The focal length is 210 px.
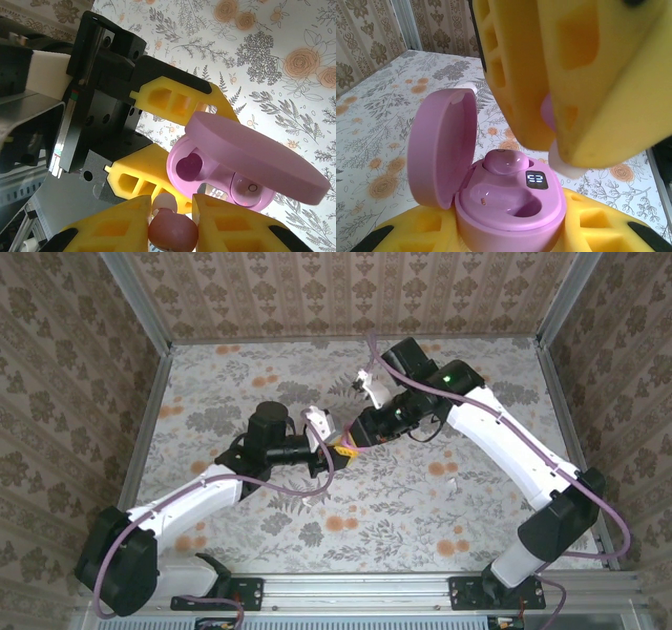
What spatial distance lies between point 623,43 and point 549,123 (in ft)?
0.119

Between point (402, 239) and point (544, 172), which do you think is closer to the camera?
point (402, 239)

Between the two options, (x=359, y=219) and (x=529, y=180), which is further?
(x=359, y=219)

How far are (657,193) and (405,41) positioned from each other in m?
0.841

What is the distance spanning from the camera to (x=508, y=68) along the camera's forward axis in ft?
0.202

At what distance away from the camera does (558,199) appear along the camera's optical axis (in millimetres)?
69

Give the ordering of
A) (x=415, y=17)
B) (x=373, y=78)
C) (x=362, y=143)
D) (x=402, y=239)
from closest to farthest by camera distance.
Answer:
(x=402, y=239) < (x=362, y=143) < (x=373, y=78) < (x=415, y=17)

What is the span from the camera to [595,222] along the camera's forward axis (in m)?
0.068

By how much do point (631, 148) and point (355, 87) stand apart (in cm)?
66.2

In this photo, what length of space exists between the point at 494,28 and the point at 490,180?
0.055 metres

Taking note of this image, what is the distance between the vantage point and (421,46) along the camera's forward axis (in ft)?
2.513

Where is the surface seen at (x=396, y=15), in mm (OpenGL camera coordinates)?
(-366, 368, -674)

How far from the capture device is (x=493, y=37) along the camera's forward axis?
0.071 metres

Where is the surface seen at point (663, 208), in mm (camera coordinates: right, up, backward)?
(239, -124, -307)

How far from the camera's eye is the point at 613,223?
2.40 inches

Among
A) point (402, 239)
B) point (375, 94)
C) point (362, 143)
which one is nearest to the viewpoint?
point (402, 239)

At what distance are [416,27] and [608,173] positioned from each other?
75.4cm

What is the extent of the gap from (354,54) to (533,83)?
685 mm

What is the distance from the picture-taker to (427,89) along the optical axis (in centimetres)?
53.0

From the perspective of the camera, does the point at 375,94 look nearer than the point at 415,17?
Yes

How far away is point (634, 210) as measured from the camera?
0.994ft

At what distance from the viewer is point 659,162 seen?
1.189 feet

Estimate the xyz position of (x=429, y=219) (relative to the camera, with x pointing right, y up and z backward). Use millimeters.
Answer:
(-26, -31, -68)
